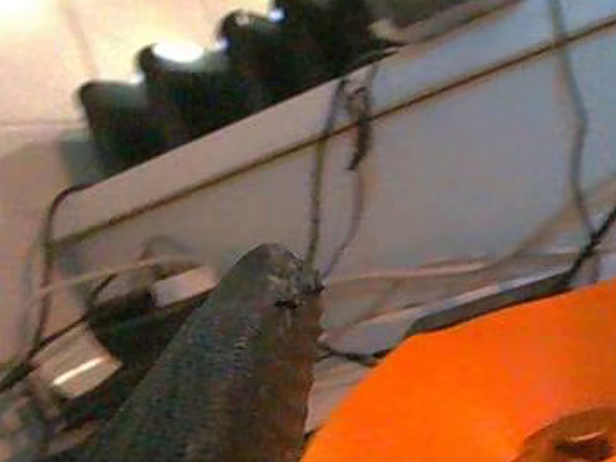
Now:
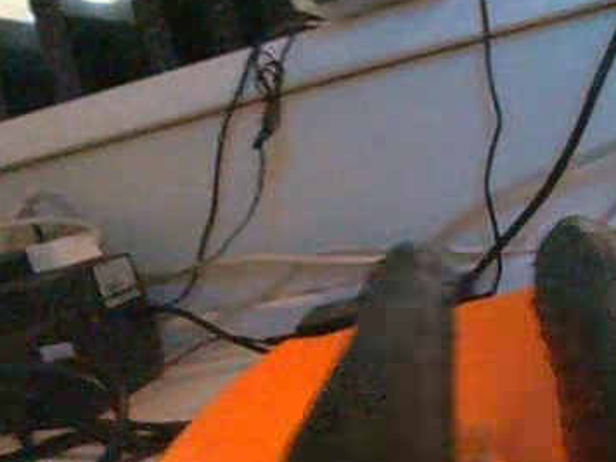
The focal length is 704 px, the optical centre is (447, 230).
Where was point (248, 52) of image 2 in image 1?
[334, 84]
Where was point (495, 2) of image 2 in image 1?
[567, 6]
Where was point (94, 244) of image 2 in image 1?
[208, 277]
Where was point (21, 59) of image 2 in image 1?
[131, 116]
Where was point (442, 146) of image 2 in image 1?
[528, 151]
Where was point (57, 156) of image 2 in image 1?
[170, 200]
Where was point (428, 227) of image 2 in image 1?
[521, 231]
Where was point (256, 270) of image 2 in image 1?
[360, 290]
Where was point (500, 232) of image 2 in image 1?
[595, 230]
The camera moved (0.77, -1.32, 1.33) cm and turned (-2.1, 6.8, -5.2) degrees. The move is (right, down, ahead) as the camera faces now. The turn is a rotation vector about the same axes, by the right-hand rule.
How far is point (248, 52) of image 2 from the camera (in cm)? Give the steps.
In image 1: (334, 84)
Lens distortion: small
Without the rotation = (334, 84) rotated by (2.1, -6.8, 5.2) degrees = (260, 39)
Shift in y = 39 − 52 = -13 px
Pixels from centre = 39 − 230 = -191 px
Depth = (focal length × move down − pixels from centre × move ahead) ÷ shift = (704 × (-1.32) − (-191) × 1.33) ÷ (-13) = (-929.28 − (-254.03)) ÷ (-13) = -675.25 ÷ (-13) = 51.9 cm
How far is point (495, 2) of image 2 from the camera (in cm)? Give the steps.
In image 1: (567, 6)
Lens distortion: small
Without the rotation = (567, 6) rotated by (2.1, -6.8, 5.2) degrees = (504, -11)
Shift in y = -11 − 2 = -13 px
Pixels from centre = -11 − 230 = -241 px
Depth = (focal length × move down − pixels from centre × move ahead) ÷ shift = (704 × (-1.32) − (-241) × 1.33) ÷ (-13) = (-929.28 − (-320.53)) ÷ (-13) = -608.75 ÷ (-13) = 46.8 cm
